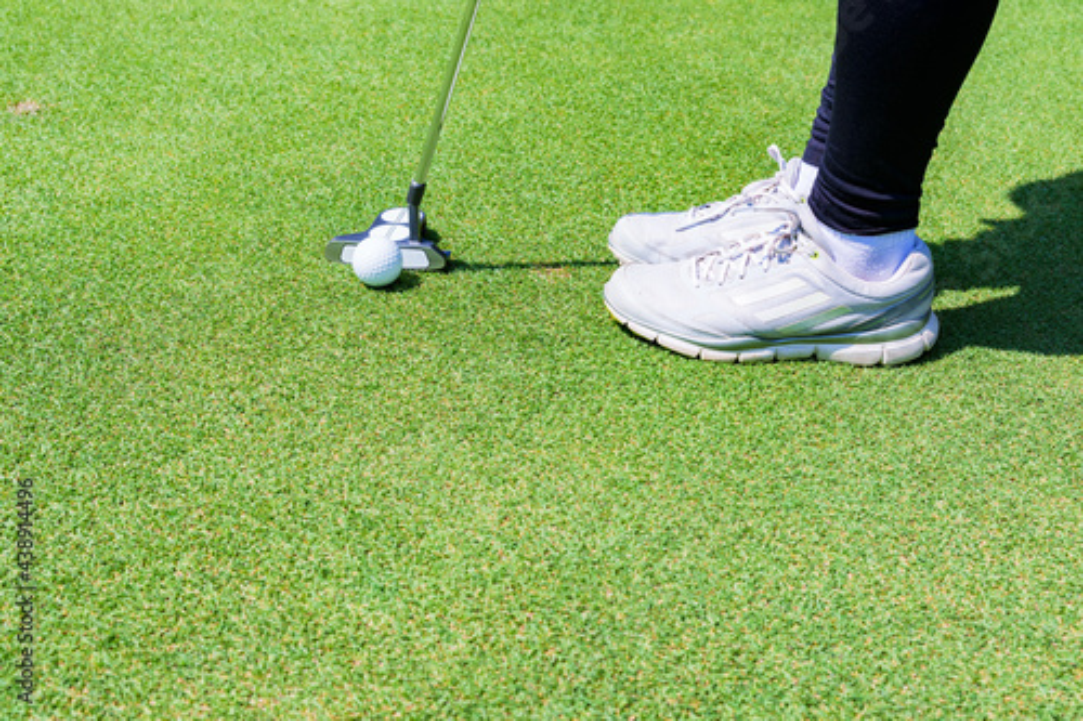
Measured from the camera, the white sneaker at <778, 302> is 1.18 m away.
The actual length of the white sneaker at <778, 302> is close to 0.28 m.
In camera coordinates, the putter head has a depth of 1.27 m.
